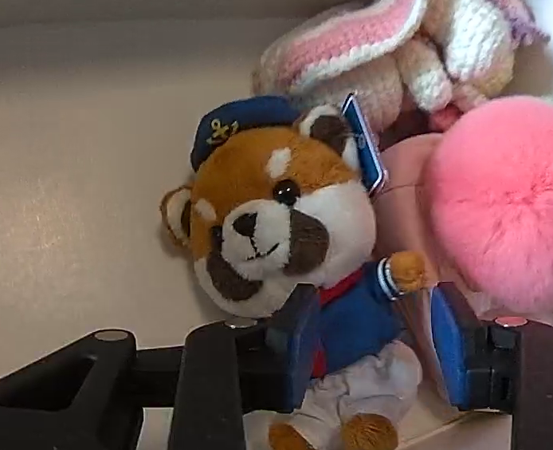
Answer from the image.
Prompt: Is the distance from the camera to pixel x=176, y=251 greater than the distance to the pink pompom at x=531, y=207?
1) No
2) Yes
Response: 2

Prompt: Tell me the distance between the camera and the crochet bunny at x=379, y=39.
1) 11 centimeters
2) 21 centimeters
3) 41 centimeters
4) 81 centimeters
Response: 2

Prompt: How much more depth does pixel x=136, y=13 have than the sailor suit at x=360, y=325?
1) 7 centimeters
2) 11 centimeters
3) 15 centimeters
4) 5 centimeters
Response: 4

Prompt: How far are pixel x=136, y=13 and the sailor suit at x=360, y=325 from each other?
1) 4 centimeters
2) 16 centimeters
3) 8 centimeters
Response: 2

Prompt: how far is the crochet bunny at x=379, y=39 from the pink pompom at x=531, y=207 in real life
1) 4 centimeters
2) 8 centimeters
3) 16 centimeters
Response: 2

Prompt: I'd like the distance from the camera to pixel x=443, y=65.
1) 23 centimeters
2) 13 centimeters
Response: 1

